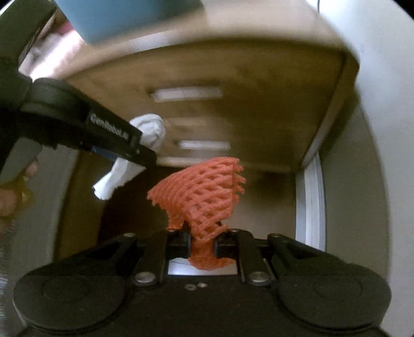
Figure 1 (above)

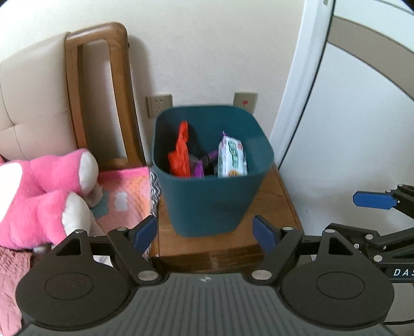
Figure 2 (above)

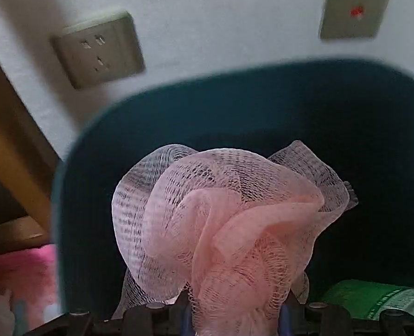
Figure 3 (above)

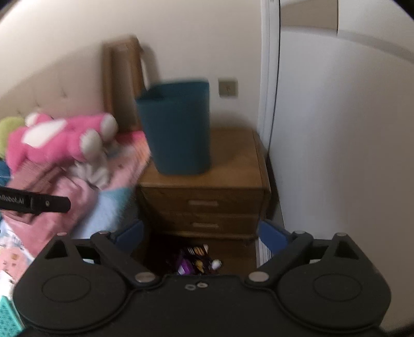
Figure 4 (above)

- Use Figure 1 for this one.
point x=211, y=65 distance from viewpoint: 234 mm
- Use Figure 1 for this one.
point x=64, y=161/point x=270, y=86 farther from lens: point x=64, y=161
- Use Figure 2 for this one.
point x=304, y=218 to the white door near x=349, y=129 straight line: 385 mm
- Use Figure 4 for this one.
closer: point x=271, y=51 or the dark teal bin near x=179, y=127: the dark teal bin near x=179, y=127
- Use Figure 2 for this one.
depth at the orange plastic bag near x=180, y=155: 406 mm
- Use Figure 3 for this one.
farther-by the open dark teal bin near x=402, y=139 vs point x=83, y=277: 28 mm
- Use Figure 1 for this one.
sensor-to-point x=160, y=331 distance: 34 mm
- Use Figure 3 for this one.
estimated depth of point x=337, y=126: 214 mm
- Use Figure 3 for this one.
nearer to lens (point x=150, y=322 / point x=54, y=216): point x=150, y=322
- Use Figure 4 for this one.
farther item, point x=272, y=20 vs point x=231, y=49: point x=231, y=49
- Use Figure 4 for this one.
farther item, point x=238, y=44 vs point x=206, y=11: point x=238, y=44
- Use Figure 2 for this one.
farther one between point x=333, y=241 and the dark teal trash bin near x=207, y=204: the dark teal trash bin near x=207, y=204
